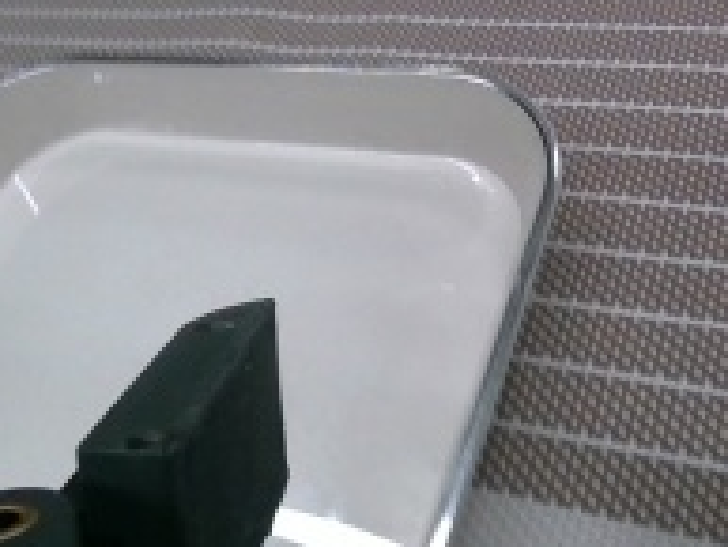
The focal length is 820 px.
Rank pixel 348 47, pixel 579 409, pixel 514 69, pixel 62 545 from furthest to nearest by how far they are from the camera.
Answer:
pixel 348 47
pixel 514 69
pixel 579 409
pixel 62 545

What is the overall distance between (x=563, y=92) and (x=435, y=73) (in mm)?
32

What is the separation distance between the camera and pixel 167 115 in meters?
0.211

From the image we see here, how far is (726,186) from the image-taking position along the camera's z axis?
152 millimetres

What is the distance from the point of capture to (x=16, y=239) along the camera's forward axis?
20.7 centimetres

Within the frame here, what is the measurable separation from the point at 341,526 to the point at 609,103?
0.104 metres

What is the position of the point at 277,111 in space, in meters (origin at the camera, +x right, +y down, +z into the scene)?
(-0.019, -0.038, 0.196)

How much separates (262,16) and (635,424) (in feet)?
0.515

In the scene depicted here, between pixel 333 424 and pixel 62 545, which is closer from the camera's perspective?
pixel 62 545

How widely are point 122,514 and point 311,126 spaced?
13.6cm

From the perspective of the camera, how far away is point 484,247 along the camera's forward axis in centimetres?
16.1

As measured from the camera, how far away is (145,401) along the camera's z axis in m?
0.075

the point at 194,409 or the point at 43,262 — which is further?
the point at 43,262

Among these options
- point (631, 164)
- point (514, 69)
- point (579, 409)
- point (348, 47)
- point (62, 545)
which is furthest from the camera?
point (348, 47)

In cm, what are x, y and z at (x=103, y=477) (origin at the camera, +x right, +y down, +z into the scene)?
(-2.0, 1.6, 6.7)

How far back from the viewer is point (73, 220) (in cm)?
20.5

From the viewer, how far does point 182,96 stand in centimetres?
20.6

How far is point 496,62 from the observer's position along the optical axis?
193 mm

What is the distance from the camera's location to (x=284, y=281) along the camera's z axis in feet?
0.566

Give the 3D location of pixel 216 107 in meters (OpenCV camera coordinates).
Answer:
(-0.034, -0.040, 0.203)

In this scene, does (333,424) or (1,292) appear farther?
(1,292)

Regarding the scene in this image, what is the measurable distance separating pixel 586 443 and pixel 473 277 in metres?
0.041

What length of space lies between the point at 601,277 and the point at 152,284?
0.316 feet
